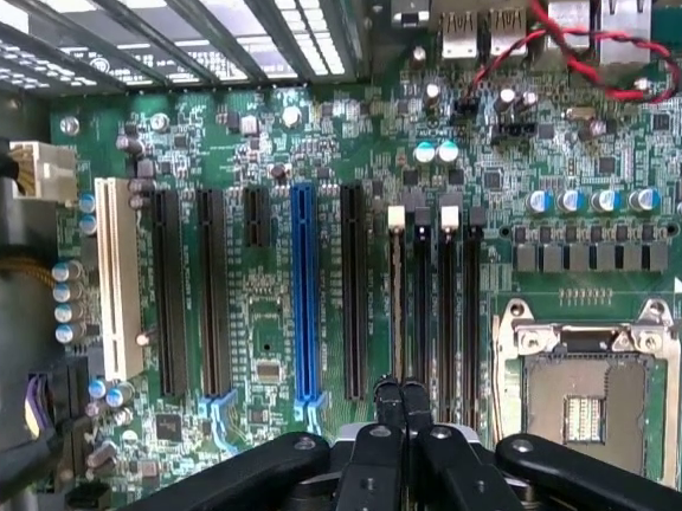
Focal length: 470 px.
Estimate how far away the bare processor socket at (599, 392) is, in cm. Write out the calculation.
Real size ≈ 7.6 cm
Edges: (494, 391), (680, 393)
Size in the image = √((680 - 494)² + (393 - 391)²) = 186 px
Depth = focal length · real size / size in the image = 470 · 7.6 / 186 = 19.2 cm
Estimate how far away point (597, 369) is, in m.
0.19
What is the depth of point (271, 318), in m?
0.20
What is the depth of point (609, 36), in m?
0.16
